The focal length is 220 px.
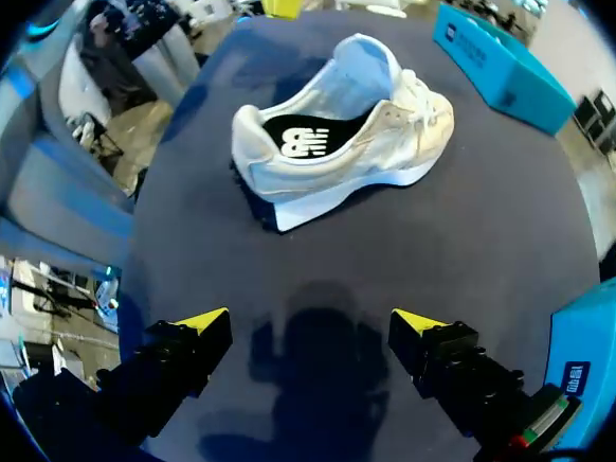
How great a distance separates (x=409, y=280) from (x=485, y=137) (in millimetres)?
296

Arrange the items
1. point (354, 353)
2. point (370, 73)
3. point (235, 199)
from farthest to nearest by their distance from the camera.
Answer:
point (235, 199), point (354, 353), point (370, 73)

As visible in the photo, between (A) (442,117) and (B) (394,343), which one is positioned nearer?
(B) (394,343)

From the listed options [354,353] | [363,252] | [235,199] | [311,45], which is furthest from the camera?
[311,45]

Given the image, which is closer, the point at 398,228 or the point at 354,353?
the point at 354,353

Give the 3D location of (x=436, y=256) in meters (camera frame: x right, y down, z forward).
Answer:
(0.141, 0.028, 0.214)

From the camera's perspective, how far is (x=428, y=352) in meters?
0.06

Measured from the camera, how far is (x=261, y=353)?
0.646ft

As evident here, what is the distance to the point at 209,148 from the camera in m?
0.29

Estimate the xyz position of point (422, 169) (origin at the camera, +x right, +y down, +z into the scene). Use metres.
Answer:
(0.135, -0.073, 0.231)

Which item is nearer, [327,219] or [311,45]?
[327,219]

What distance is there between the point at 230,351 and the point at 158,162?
1.001 feet

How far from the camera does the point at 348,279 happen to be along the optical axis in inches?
8.49

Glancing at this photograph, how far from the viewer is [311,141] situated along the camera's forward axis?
0.647 feet

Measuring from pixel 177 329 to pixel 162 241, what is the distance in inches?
8.80

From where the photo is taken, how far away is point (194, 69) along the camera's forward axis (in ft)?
3.65

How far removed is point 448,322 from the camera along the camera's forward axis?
0.619ft

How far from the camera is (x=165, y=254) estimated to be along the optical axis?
0.787ft

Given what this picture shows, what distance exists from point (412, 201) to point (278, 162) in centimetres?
16.3

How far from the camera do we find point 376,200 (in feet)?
0.79

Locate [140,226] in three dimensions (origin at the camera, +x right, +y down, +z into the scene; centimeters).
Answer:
(-24.5, -0.7, 25.8)

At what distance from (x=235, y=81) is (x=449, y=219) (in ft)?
1.43

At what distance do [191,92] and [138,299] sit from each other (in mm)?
403
